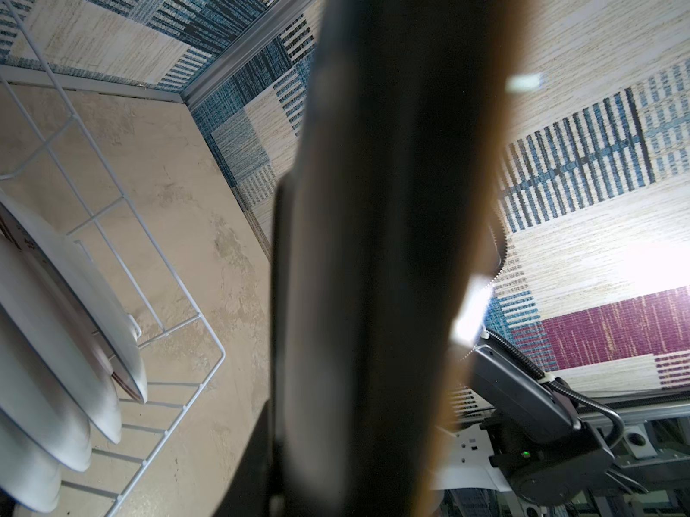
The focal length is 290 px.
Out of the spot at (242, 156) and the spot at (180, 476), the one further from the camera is the spot at (242, 156).
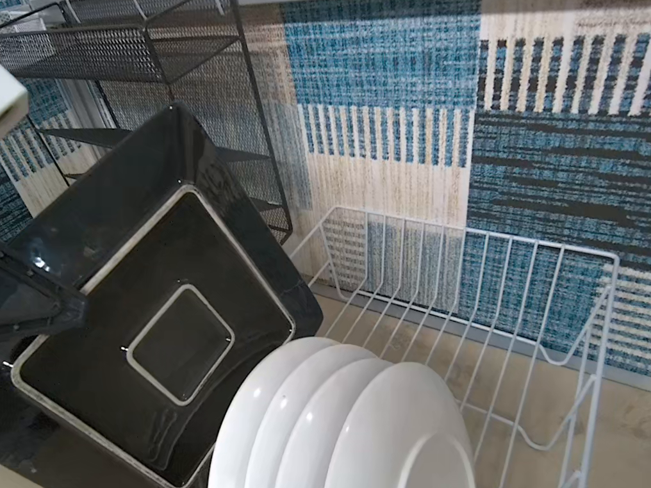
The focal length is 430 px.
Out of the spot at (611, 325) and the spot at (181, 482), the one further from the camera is the spot at (611, 325).
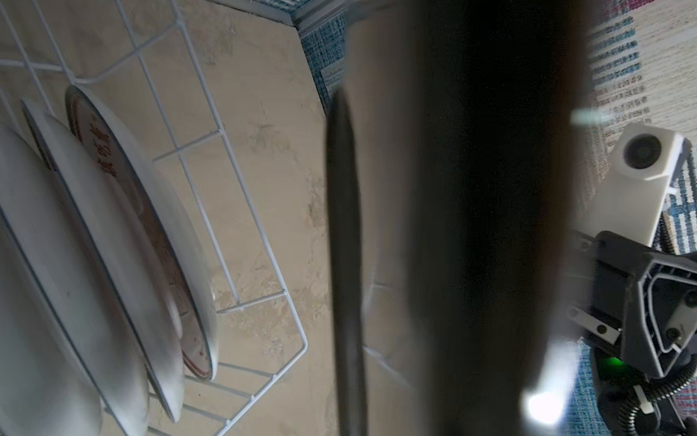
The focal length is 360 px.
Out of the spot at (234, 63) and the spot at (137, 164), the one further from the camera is the spot at (234, 63).
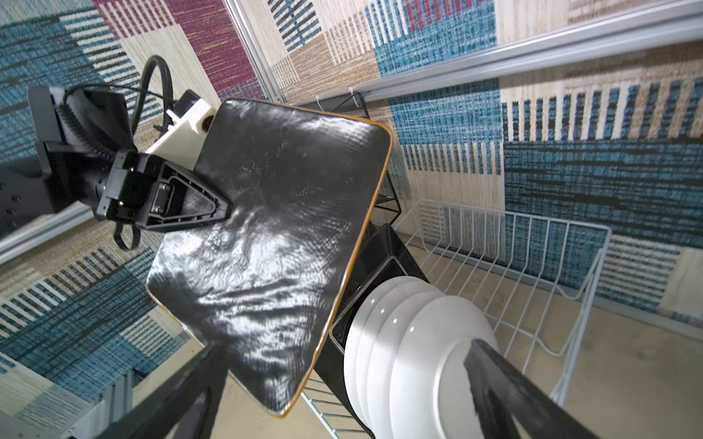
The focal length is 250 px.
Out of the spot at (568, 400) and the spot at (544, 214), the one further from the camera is the spot at (544, 214).
